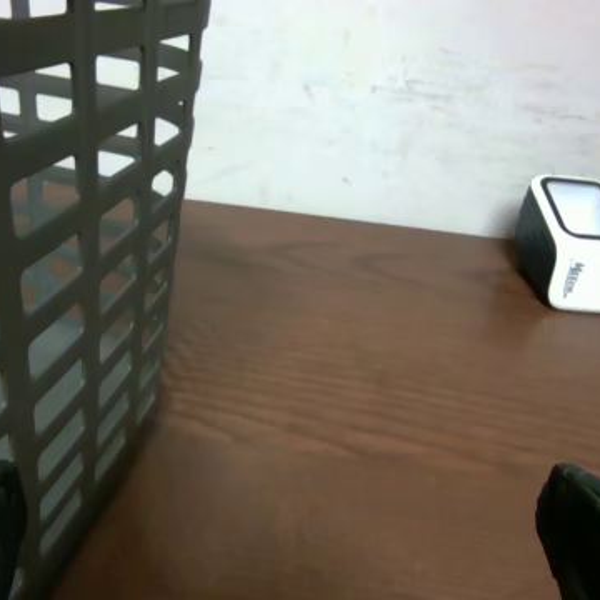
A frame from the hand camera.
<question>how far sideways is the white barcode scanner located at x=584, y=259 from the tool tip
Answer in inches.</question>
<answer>10.2 inches right.</answer>
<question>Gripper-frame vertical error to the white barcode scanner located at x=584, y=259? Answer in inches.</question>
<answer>3.8 inches down.</answer>
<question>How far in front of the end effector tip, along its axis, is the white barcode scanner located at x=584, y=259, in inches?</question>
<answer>Approx. 13.9 inches.</answer>
